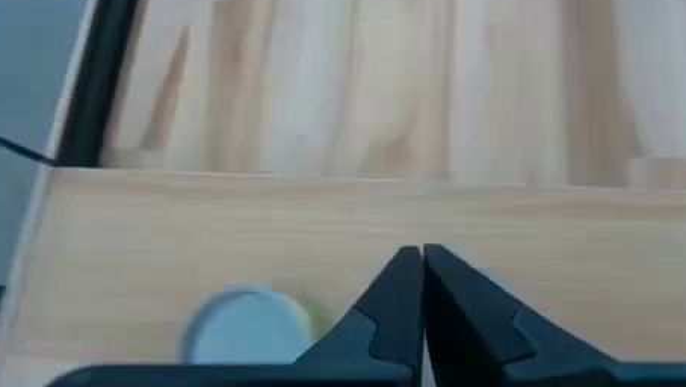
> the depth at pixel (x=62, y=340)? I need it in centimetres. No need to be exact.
I'd say 28 centimetres.
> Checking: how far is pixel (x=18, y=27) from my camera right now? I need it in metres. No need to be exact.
I'd estimate 1.38 metres.
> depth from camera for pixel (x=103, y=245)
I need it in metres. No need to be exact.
Maybe 0.29 metres.
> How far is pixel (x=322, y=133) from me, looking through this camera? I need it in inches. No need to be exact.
Depth: 13 inches.
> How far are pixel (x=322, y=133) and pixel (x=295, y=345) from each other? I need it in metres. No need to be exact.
About 0.15 metres.
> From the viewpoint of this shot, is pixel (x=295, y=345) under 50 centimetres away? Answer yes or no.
Yes.
